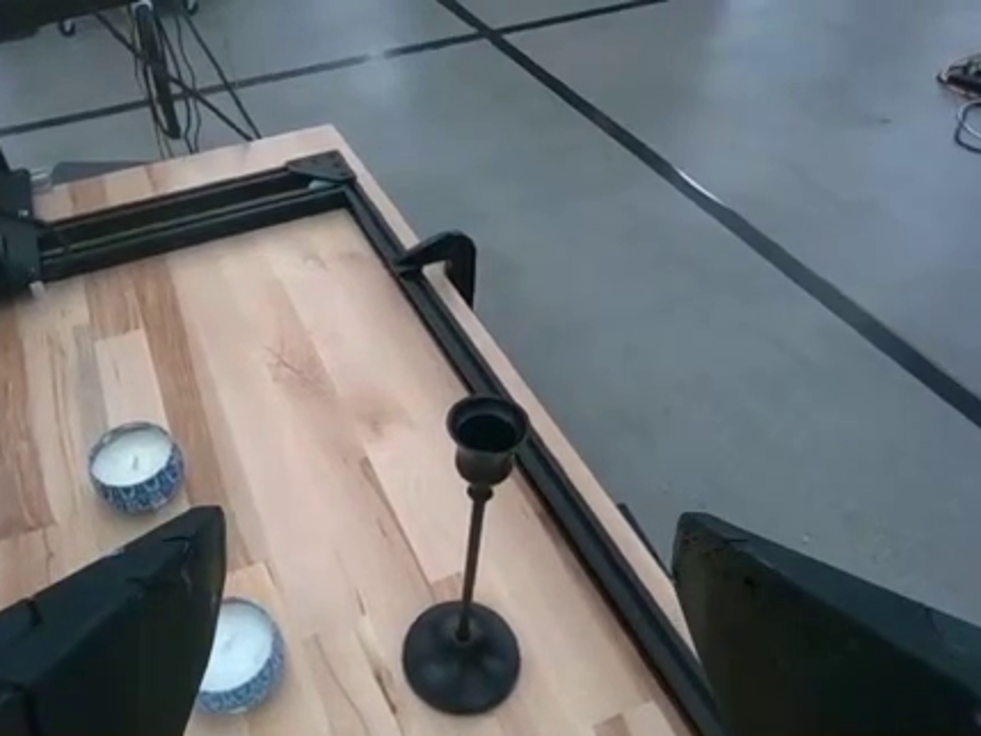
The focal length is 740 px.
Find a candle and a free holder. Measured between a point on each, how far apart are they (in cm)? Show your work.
Candle: pixel (248, 652), depth ≈ 41.2 cm
Free holder: pixel (460, 648), depth ≈ 42.1 cm
Gap across the image ≈ 11.9 cm
Depth gap = 42.1 − 41.2 = 0.9 cm
Straight-line distance = √(gap across the image² + depth gap²) = √(11.9² + 0.9²) = 11.9 cm
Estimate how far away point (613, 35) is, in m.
3.007
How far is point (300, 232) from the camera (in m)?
0.735
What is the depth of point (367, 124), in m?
2.576
